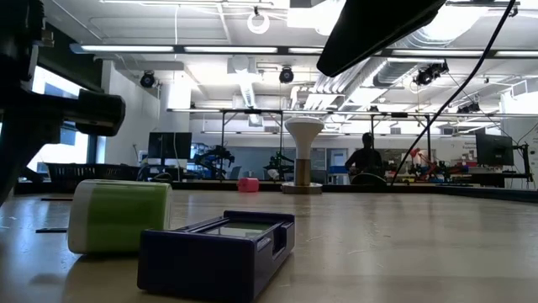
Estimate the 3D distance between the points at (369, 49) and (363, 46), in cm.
0.4
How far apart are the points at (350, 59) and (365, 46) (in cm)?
1.1
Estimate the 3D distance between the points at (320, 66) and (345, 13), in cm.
3.3
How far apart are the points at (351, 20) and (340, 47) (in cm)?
1.6
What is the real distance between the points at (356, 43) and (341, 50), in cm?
1.0
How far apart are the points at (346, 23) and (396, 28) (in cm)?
2.7
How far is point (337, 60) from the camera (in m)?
0.170
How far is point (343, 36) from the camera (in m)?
0.163
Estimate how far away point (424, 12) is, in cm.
14.1
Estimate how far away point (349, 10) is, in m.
0.156
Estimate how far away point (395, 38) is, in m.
0.179
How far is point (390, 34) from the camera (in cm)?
15.1
